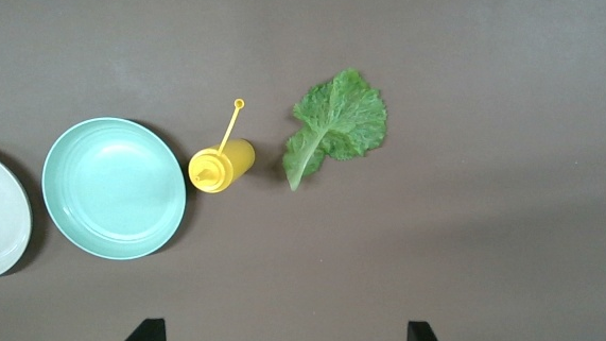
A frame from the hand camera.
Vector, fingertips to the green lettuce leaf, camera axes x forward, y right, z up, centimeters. (37.6, 4.3, 14.9)
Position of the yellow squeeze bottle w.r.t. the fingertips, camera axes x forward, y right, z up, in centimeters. (25.9, -9.0, 7.7)
